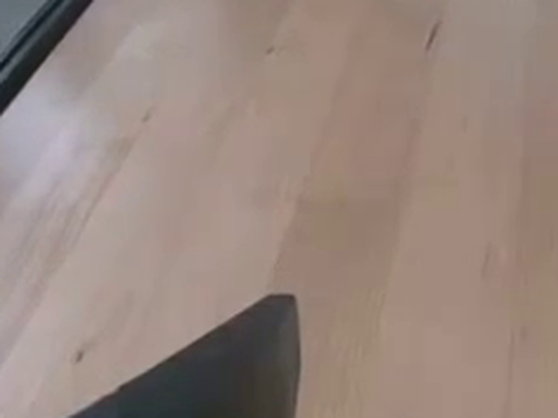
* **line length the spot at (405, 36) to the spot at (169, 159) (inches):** 5
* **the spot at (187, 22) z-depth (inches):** 19
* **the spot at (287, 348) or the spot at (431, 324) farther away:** spot at (431, 324)
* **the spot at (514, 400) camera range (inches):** 9
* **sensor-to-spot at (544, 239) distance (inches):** 11
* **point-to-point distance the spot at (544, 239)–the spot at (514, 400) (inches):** 3
